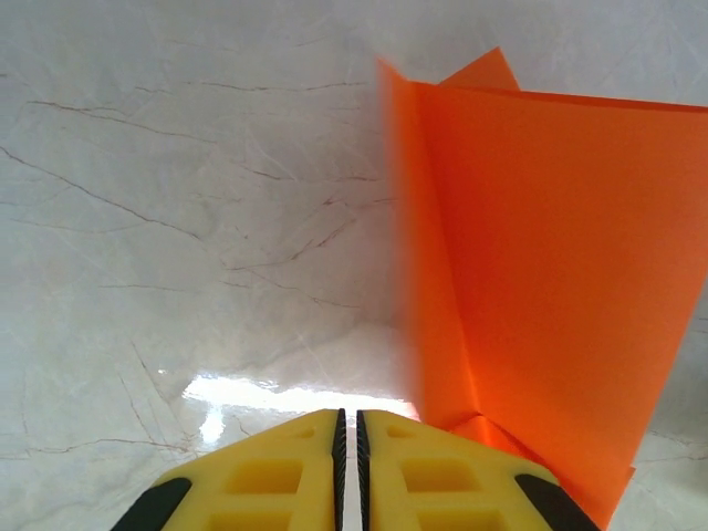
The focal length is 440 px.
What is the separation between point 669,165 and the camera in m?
0.13

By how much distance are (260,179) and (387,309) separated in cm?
5.4

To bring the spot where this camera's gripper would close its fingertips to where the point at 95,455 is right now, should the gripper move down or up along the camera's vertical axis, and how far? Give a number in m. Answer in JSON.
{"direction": "down", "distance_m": 0.023}

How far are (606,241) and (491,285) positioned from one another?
38 millimetres

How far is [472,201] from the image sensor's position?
0.13m

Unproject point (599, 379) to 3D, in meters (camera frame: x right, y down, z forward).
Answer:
(0.083, 0.037, 0.143)

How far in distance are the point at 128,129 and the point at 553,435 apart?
0.16 meters

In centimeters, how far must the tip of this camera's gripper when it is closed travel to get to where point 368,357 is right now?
4.3

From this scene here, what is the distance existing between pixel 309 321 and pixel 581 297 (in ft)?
0.28

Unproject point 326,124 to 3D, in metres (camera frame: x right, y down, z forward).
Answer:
(-0.006, -0.040, 0.122)

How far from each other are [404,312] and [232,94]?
0.08 meters

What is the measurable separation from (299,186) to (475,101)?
0.182ft

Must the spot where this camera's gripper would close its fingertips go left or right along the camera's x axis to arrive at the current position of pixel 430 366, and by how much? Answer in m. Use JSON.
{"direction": "right", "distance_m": 0.026}

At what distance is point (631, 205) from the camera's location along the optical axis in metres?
0.13

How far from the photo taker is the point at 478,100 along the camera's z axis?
122 mm

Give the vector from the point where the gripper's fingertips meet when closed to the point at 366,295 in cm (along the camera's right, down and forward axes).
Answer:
(0.5, -2.6, 3.9)

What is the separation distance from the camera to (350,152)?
12.3 centimetres

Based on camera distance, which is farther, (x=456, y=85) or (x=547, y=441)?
(x=547, y=441)

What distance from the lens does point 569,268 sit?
0.14m

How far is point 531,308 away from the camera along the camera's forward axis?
137mm

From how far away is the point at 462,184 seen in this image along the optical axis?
0.13 m

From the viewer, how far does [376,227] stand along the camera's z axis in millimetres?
128

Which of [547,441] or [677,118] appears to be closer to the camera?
[677,118]

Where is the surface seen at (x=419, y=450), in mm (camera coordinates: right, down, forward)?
(12, 30, 70)
